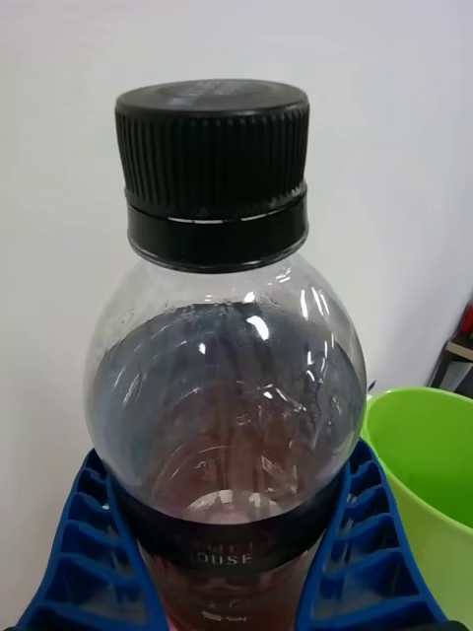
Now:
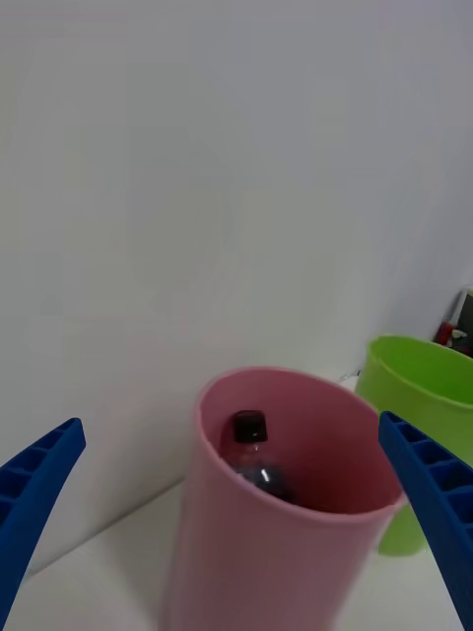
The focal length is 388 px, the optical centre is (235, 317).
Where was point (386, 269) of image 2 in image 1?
[392, 274]
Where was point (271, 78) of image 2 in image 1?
[138, 36]
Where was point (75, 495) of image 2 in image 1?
out of view
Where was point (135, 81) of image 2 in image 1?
out of view
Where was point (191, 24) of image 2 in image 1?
out of view
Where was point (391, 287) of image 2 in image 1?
[400, 291]
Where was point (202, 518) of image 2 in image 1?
out of view
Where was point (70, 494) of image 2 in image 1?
out of view
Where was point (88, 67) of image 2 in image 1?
out of view
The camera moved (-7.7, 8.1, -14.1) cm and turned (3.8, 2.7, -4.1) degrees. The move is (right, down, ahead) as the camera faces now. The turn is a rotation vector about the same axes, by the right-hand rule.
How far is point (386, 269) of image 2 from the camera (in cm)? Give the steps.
Match in image 1: (392, 274)
Lens distortion: small
Without the rotation = (392, 274) rotated by (-3.8, -2.7, 4.1) degrees = (372, 311)
Parallax in y = 311 - 269 = 42 px
Pixels from centre = 311 - 317 = -6 px
Depth = (focal length * move down - pixels from centre * move ahead) / parallax = (388 * 8.1 - (-6) * (-14.1)) / 42 = (3142.8 - 84.6) / 42 = 3058.2 / 42 = 72.8 cm
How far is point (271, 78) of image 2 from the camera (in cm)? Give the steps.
Match in image 1: (138, 36)
Lens distortion: small
Without the rotation = (138, 36) rotated by (-3.8, -2.7, 4.1) degrees = (142, 64)
Parallax in x = 142 - 271 = -129 px
Pixels from centre = 142 - 235 = -93 px
Depth = (focal length * move right - pixels from centre * move ahead) / parallax = (388 * (-7.7) - (-93) * (-14.1)) / (-129) = (-2987.6 - 1311.3) / (-129) = -4298.9 / (-129) = 33.3 cm
